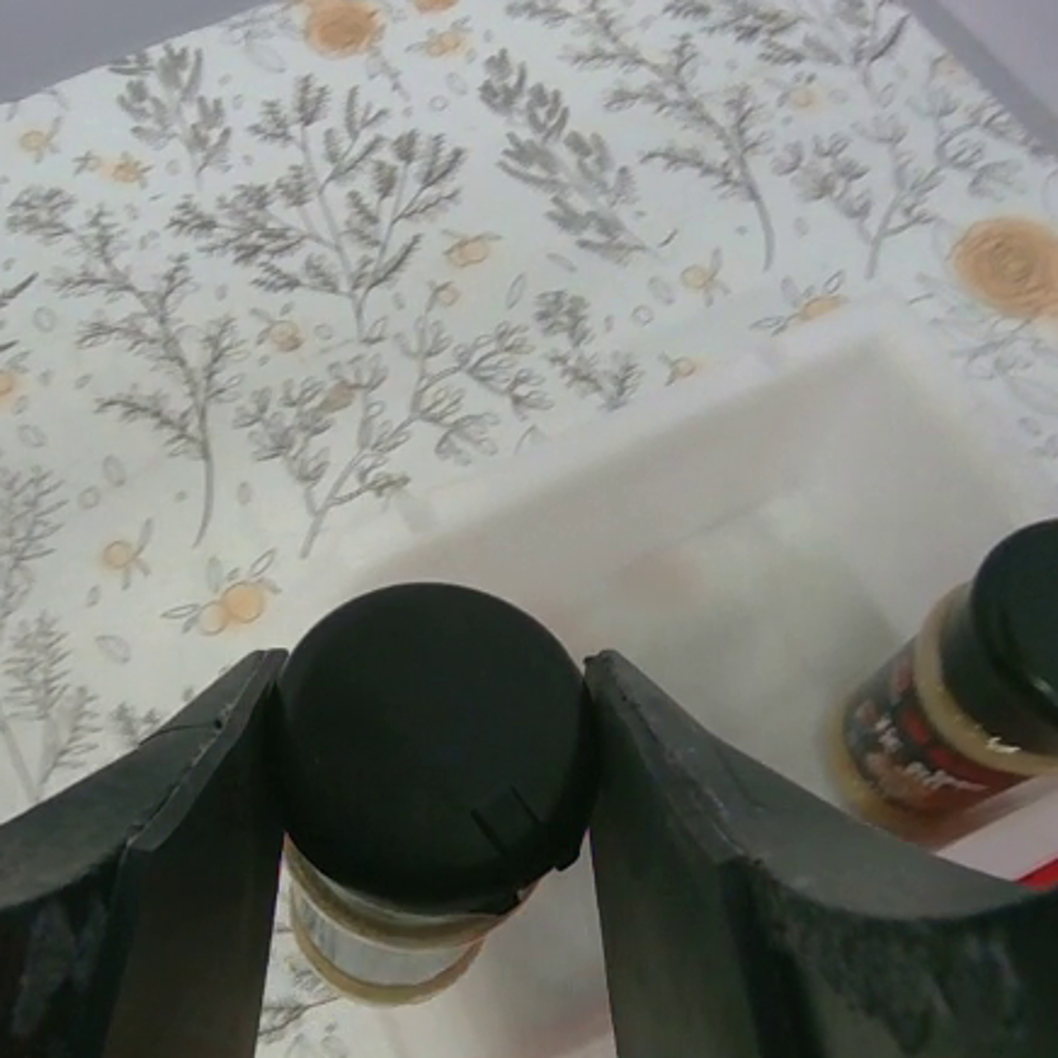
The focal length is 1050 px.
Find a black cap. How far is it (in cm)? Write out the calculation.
Location: (435, 751)
Endpoints: (412, 909), (458, 587)
Size in the image = sqrt((458 - 412)**2 + (909 - 587)**2) = 325 px
Real size ~ 4.0 cm
Depth = focal length * real size / size in the image = 1050 * 4.0 / 325 = 12.9 cm
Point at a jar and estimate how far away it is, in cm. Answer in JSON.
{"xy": [1056, 666], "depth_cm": 17.6}
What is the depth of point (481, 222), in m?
0.36
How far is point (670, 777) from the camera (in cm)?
9.6
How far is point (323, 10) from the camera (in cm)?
40.6
